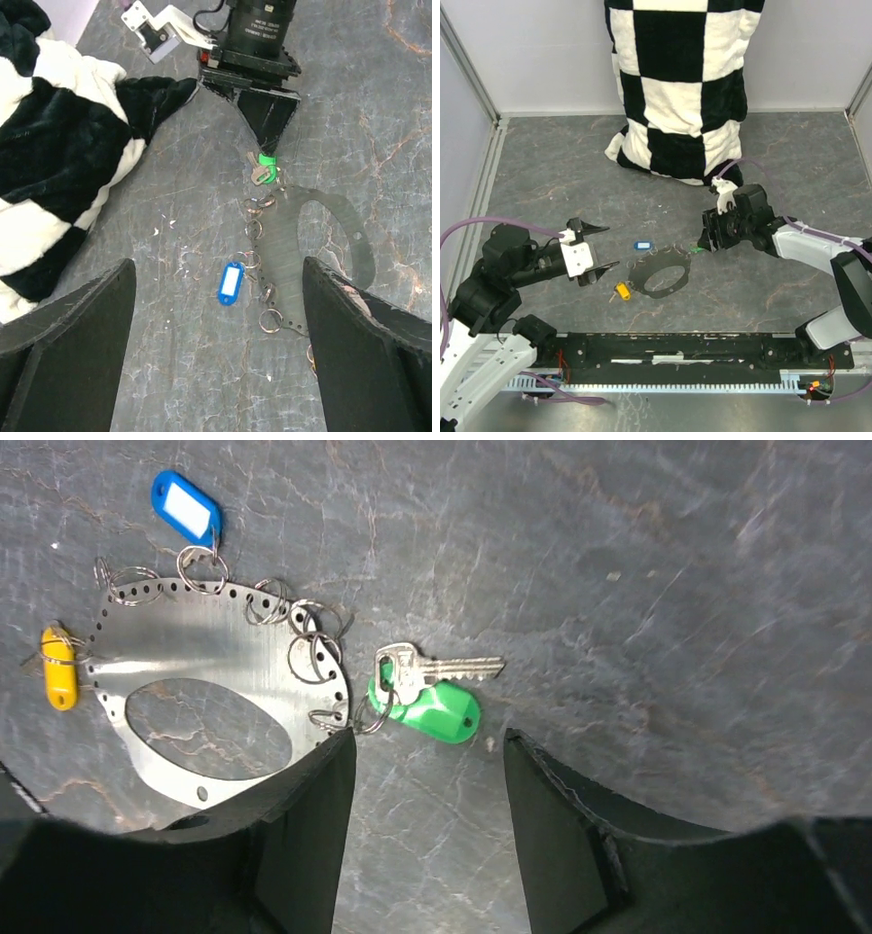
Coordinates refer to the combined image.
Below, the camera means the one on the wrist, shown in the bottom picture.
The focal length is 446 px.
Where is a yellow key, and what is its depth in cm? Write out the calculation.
Location: (58, 670)
Edges: (58, 622), (61, 710)
Size in pixels = sqrt((61 - 58)^2 + (710 - 622)^2) = 88 px
Real size: about 5.2 cm
Depth = focal length * real size / size in pixels = 446 * 5.2 / 88 = 26.4 cm
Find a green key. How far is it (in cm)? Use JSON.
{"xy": [436, 712], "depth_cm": 17.6}
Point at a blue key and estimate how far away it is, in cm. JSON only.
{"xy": [186, 504], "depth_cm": 20.6}
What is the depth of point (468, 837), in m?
0.18
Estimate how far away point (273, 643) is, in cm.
20.1
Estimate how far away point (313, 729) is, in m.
0.20
